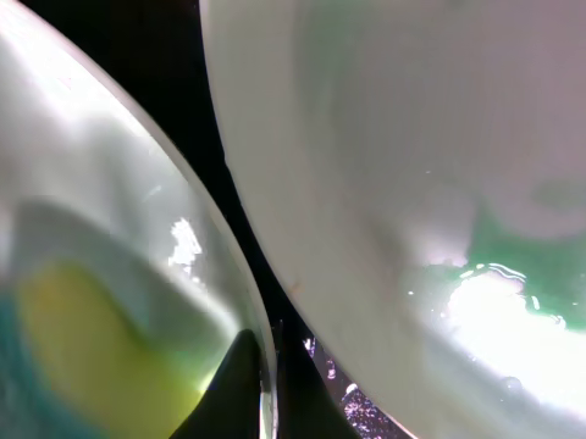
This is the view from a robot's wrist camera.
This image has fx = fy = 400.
If I'm looking through this camera, how far away is the sponge at (84,348) in cm? Leave out the unit.
10.4
How much distance lies between the sponge at (84,348) and the green-smeared plate at (510,281), point to point in cm? Leave out the unit.
10.7
Need depth of the green-smeared plate at (510,281) from the camera. [cm] Leave out the unit.
8.9
Does the spot at pixel (546,332) lie beyond 4 centimeters of the camera? Write 1 for yes and 0 for no.
1
Could you estimate how far the spot at pixel (464,228) is from the camera in cm? Leave out the unit.
8.5
Find the depth of the spot at pixel (538,155). [cm] Leave out the unit.
7.8
